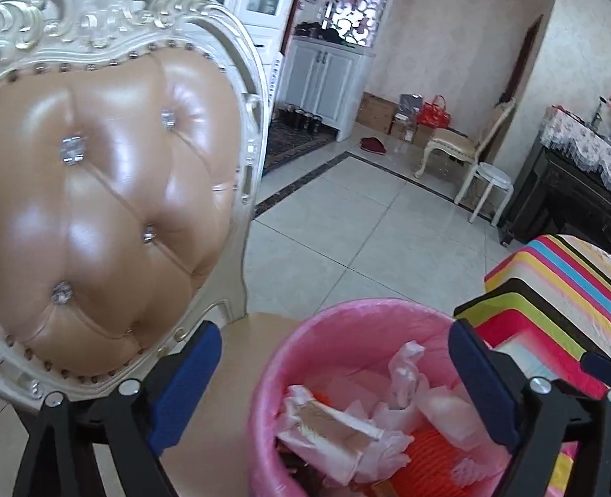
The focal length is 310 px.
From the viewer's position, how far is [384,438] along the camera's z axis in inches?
8.66

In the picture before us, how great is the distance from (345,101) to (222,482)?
305.1cm

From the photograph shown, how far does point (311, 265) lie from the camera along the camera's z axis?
58.95 inches

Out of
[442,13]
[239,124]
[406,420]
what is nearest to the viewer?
[406,420]

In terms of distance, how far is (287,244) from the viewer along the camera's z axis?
1.58m

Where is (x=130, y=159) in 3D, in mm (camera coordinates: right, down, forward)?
(-173, -84, 254)

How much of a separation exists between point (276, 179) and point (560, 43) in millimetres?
2703

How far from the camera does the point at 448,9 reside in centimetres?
263.3

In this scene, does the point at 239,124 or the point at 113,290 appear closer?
the point at 113,290

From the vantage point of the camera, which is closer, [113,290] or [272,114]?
[113,290]

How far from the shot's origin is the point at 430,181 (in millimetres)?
2705

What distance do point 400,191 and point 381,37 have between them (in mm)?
2529

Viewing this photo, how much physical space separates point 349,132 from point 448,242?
5.927ft

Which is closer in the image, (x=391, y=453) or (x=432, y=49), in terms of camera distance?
(x=391, y=453)

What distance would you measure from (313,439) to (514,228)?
2.66 m

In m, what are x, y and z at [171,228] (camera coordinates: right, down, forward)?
(-0.158, -0.022, 0.335)

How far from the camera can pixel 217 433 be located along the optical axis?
392 millimetres

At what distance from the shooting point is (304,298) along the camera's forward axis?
4.342ft

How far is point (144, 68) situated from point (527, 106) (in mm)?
2798

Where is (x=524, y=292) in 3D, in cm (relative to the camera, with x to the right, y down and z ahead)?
(34.9, 7.4, 39.4)

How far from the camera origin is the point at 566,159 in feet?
5.40

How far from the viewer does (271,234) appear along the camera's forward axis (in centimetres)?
161.6

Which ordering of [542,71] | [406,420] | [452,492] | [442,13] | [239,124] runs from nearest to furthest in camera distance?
[452,492] → [406,420] → [239,124] → [542,71] → [442,13]
